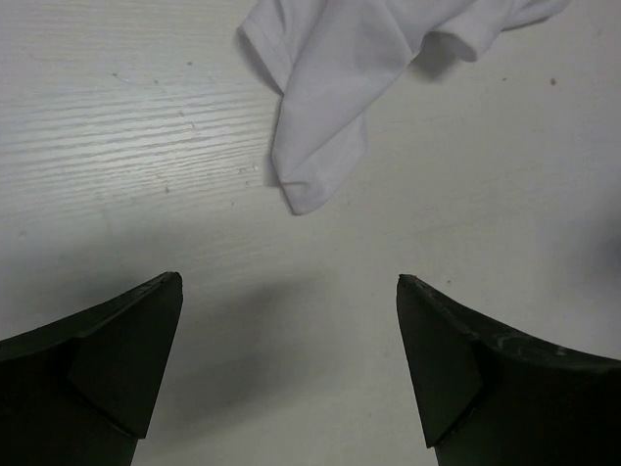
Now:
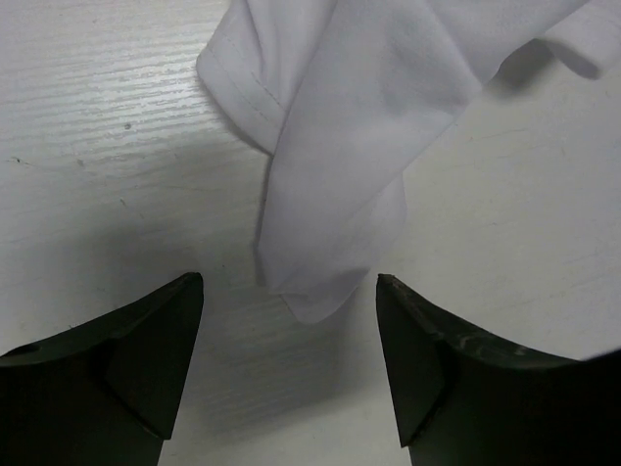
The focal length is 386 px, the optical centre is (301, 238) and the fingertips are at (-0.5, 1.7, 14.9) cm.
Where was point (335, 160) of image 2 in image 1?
[325, 95]
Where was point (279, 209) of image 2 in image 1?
[288, 128]
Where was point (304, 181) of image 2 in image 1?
[305, 108]
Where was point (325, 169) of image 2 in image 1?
[319, 101]
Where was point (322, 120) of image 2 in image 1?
[318, 68]
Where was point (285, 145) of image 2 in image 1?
[293, 85]
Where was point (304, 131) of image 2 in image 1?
[306, 75]
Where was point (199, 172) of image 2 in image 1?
[234, 100]
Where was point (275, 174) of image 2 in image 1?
[286, 103]
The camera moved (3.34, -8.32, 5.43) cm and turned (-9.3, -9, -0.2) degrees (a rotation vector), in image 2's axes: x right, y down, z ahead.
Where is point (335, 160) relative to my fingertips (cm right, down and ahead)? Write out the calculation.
Match in image 1: (325, 95)
Lens distortion: small
Corrected for the turn = (325, 95) rotated by (9.3, 9, 0.2) degrees = (392, 14)
Shift in y = 14 - 160 = -146 px
Pixels from centre = 14 - 238 = -224 px
Depth = (focal length × move down - pixels from centre × move ahead) / shift = (386 × (-8.32) - (-224) × 5.43) / (-146) = (-3211.52 - (-1216.32)) / (-146) = -1995.2 / (-146) = 13.7 cm
Right of the camera = (x - centre x) × depth / focal length = (335 - 301) × 13.7 / 386 = 1.2 cm
Down from the camera = (y - centre y) × depth / focal length = (160 - 238) × 13.7 / 386 = -2.8 cm
From the fingertips = (right, down, depth) - fingertips = (1.2, -2.8, 13.7) - (-0.5, 1.7, 14.9) = (1.7, -4.5, -1.2) cm
Is that point where the fingertips would close? no
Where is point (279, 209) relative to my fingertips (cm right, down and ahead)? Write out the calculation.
Match in image 1: (288, 128)
Lens distortion: small
Corrected for the turn = (288, 128) rotated by (9.3, 9, 0.2) degrees = (351, 55)
Shift in y = 55 - 209 = -154 px
Pixels from centre = 55 - 238 = -183 px
Depth = (focal length × move down - pixels from centre × move ahead) / shift = (386 × (-8.32) - (-183) × 5.43) / (-154) = (-3211.52 - (-993.69)) / (-154) = -2217.83 / (-154) = 14.4 cm
Right of the camera = (x - centre x) × depth / focal length = (279 - 301) × 14.4 / 386 = -0.8 cm
Down from the camera = (y - centre y) × depth / focal length = (209 - 238) × 14.4 / 386 = -1.1 cm
From the fingertips = (right, down, depth) - fingertips = (-0.8, -1.1, 14.4) - (-0.5, 1.7, 14.9) = (-0.3, -2.8, -0.5) cm
Is that point where the fingertips would close? no
